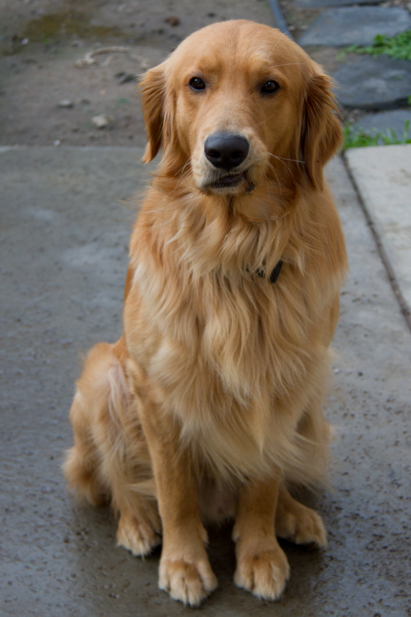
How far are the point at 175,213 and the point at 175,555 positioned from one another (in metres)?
1.15

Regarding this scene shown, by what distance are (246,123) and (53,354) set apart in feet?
5.73

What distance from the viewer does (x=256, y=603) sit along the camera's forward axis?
1.96m

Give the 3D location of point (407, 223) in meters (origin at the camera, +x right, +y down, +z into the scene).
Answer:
(1.23, -0.52, 3.61)

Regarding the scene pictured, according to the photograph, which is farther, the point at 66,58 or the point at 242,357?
the point at 66,58

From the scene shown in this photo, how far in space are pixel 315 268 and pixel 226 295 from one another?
0.29m

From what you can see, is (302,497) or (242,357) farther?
(302,497)

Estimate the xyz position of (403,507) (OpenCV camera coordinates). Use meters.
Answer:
(0.75, 0.75, 2.24)

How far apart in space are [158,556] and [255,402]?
2.51ft

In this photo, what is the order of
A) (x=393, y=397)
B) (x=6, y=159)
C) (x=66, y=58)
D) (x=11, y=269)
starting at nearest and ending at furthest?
(x=393, y=397)
(x=11, y=269)
(x=6, y=159)
(x=66, y=58)

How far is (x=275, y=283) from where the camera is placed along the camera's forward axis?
1842 millimetres

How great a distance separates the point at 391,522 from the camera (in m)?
2.19

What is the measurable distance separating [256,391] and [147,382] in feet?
1.16

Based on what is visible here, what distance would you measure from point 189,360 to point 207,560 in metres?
0.75

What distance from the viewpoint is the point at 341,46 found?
232 inches

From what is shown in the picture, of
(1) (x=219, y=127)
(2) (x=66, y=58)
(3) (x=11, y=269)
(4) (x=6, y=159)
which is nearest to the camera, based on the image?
(1) (x=219, y=127)

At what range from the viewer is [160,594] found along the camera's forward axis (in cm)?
200

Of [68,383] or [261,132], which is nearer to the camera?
[261,132]

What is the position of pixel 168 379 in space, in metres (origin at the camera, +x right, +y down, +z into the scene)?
(-0.11, 0.22, 1.83)

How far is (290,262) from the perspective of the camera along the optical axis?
184cm

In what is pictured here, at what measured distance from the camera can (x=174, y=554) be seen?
2.02m

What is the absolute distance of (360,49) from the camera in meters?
5.79

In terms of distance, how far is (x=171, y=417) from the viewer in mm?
1913
